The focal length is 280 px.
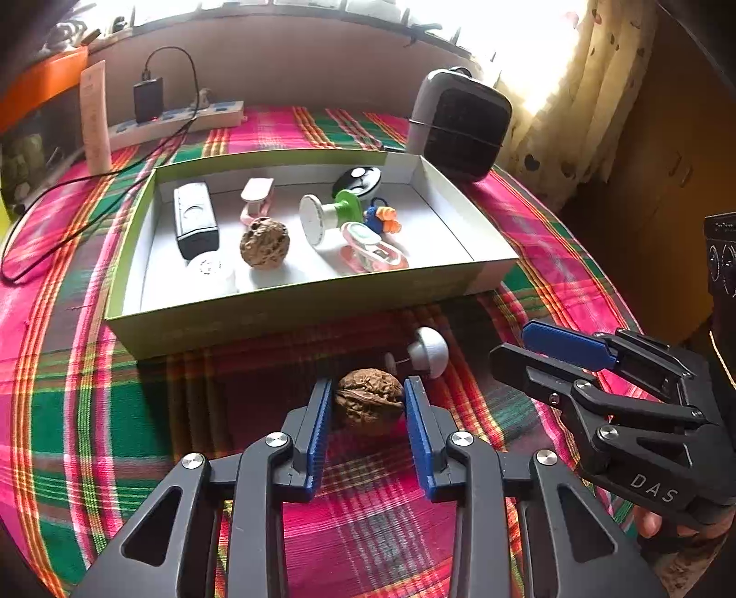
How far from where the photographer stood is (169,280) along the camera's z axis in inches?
5.40

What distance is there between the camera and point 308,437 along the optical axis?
79mm

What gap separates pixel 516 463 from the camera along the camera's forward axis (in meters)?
0.067

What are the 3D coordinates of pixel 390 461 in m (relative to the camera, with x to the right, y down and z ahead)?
(0.010, 0.067, 0.114)

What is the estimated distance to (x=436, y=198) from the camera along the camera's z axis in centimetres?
23.8

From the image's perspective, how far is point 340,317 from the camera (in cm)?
14.9

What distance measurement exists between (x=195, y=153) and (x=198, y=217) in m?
0.172

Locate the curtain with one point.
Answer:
(566, 92)

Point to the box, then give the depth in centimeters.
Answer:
[294, 317], 13.3 centimeters

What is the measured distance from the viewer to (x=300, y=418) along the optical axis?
3.53 inches

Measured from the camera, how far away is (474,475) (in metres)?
0.061

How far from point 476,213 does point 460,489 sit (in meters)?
0.195

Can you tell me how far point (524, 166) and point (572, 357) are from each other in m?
0.723

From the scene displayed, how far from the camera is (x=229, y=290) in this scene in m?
0.132

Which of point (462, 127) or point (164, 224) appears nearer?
point (164, 224)

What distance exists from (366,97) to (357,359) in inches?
22.89

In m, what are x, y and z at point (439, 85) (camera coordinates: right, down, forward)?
(0.074, -0.235, 0.217)

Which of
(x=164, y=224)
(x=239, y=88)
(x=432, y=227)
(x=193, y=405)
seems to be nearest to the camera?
(x=193, y=405)

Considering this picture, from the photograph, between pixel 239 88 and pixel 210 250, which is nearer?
pixel 210 250
